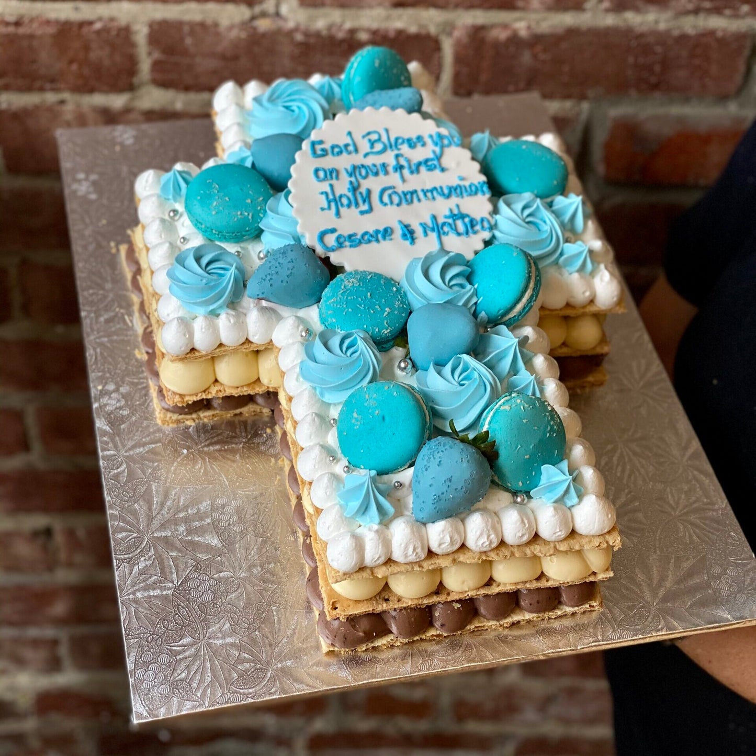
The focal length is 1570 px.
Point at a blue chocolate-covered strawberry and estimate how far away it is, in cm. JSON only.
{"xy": [448, 479], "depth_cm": 73.0}
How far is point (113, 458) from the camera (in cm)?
84.1
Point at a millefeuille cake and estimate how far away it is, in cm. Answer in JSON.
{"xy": [387, 347], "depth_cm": 80.4}
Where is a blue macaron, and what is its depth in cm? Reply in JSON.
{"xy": [227, 202], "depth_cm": 83.2}
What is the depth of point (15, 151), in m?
1.071
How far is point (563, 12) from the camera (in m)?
1.039
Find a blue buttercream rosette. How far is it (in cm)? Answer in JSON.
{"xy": [458, 392], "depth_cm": 76.8}
